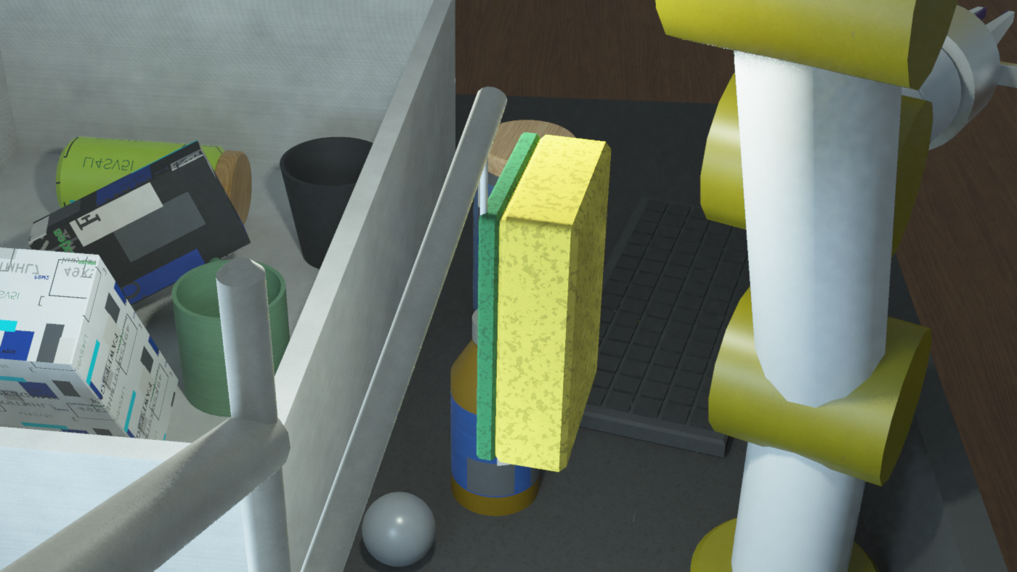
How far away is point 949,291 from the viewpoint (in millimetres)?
2318

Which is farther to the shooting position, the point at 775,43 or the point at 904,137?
the point at 904,137

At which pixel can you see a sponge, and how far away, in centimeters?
(540, 299), 41.9 centimeters

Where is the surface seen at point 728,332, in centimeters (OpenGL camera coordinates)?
(10.7, -2.3, -69.1)

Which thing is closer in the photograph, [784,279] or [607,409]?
[784,279]

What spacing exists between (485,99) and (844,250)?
0.764 feet

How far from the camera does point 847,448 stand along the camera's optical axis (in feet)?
2.206

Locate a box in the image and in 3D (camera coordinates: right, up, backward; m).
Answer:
[150, 223], at (-0.248, 0.043, -0.981)

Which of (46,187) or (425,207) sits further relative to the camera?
(46,187)

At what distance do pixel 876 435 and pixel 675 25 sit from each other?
259 mm

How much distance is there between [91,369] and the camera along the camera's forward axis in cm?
76.0

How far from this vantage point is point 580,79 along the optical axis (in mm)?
2995

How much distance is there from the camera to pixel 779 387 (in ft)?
2.216

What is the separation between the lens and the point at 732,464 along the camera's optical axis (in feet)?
2.993

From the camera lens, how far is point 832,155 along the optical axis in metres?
0.527

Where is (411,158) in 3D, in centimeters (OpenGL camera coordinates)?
(-6.7, 8.8, -98.4)

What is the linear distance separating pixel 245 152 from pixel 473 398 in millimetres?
489

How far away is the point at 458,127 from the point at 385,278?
0.427m

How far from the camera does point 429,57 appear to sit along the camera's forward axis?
40.65 inches
